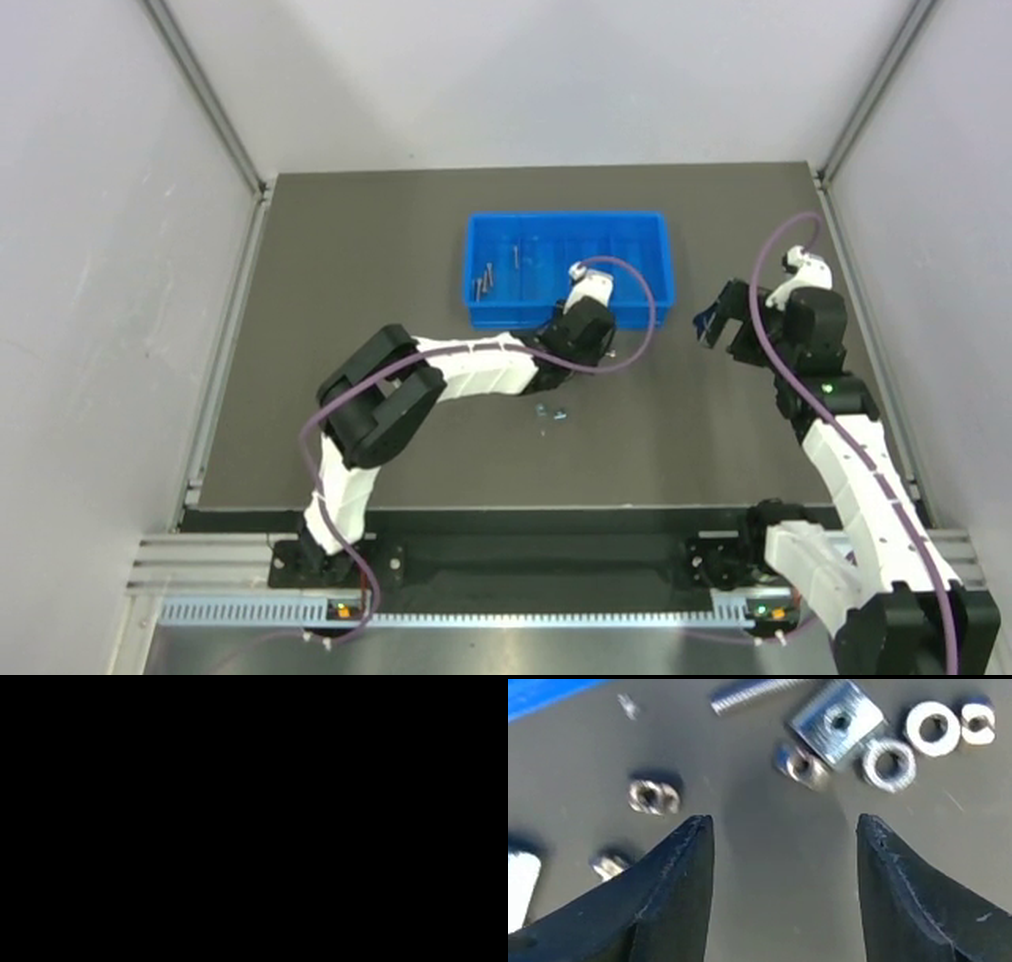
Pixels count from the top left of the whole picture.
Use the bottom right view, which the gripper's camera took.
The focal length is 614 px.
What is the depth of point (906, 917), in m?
0.087
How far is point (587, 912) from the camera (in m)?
0.087
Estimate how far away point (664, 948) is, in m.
0.093
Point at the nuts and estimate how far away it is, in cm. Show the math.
Pixel: (889, 765)
Edges: (862, 764), (915, 764)
Size in pixels = 915 − 862 = 53 px
True size ≈ 1.4 cm
Distance = focal length × true size ÷ size in pixels = 614 × 1.4 ÷ 53 = 16.2 cm
